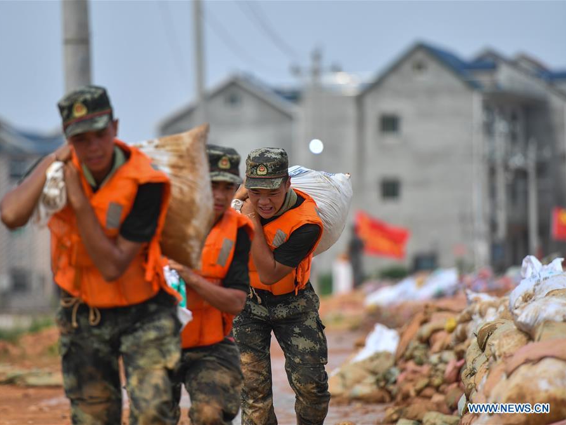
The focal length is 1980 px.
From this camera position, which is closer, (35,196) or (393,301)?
(35,196)

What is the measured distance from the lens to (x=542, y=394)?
9.72 meters

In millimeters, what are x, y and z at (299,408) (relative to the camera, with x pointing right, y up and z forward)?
(108, -1249, 12648)

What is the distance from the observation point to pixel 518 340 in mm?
11243

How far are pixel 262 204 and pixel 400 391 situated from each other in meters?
6.38

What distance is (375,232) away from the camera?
236 feet

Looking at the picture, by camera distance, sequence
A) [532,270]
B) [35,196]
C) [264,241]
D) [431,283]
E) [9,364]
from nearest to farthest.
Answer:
[35,196] → [264,241] → [532,270] → [9,364] → [431,283]

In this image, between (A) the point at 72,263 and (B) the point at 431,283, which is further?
(B) the point at 431,283

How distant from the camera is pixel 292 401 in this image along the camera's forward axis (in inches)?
740

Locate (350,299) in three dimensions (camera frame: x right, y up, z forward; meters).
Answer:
(1.83, -2.36, 53.72)

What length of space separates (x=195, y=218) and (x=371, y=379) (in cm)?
1038

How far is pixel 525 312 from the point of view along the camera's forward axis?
449 inches

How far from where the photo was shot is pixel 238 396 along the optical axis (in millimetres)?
9891

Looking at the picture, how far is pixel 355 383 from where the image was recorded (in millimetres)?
19375

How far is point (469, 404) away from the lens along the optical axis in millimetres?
11547

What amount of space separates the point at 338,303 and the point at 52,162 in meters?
44.3

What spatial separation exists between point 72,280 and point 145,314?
38 centimetres

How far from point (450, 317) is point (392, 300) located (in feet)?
74.8

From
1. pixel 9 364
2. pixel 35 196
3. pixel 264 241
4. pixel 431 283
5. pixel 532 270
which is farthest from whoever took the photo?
pixel 431 283

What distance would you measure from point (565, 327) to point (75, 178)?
11.1ft

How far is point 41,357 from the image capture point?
26343 millimetres

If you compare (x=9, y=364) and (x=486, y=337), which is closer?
(x=486, y=337)

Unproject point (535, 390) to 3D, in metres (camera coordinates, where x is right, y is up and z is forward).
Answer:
(1.25, -0.88, 9.77)
